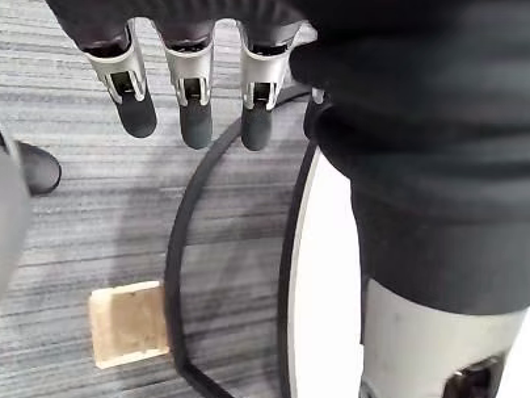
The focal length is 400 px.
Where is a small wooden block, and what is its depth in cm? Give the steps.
Position in the image: (127, 313)
Edges: (123, 286), (134, 360)
Apparent size = sqrt((134 - 123)^2 + (360 - 286)^2) = 75 px
Real size: about 10.7 cm
Depth = focal length * real size / apparent size = 400 * 10.7 / 75 = 57.1 cm
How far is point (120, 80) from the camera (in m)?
0.146
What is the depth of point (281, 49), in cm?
14.5
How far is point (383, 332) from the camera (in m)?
0.076
